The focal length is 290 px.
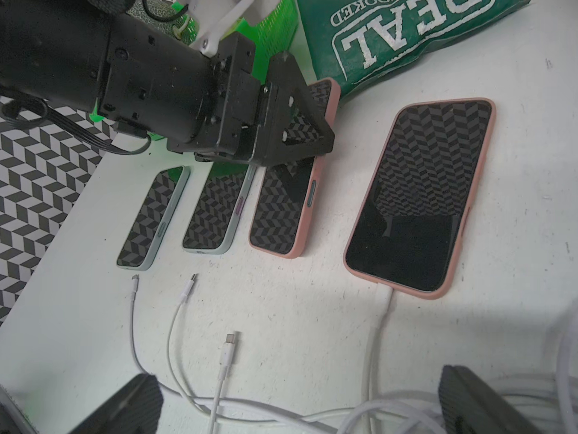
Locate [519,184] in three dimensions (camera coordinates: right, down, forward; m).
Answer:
(0.144, -0.019, 0.190)

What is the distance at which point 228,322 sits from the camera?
0.829 ft

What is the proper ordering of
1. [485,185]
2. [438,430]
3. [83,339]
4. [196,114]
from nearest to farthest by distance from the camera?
[438,430] < [196,114] < [485,185] < [83,339]

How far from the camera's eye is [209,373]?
23.8cm

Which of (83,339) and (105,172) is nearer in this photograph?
(83,339)

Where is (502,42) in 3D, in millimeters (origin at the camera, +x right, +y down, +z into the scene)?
(171, -132, 241)

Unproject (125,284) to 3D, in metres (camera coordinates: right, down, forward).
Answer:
(-0.208, 0.081, 0.352)

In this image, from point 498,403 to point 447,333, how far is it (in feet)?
0.358

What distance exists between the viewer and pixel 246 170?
0.320m

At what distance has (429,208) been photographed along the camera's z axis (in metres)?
0.200

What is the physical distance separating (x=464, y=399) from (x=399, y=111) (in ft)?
0.704

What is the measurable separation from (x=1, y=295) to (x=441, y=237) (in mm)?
735

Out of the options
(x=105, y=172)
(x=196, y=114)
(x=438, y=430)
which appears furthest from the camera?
(x=105, y=172)

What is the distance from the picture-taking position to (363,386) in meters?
0.179

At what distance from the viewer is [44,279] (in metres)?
0.468

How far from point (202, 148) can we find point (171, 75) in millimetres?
43

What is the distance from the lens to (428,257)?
188mm

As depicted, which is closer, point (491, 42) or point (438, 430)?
point (438, 430)

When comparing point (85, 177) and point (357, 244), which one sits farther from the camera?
point (85, 177)

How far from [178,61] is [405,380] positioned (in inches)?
8.61

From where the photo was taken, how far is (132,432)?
72 mm

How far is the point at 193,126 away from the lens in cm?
18.1

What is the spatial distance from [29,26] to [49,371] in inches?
15.54
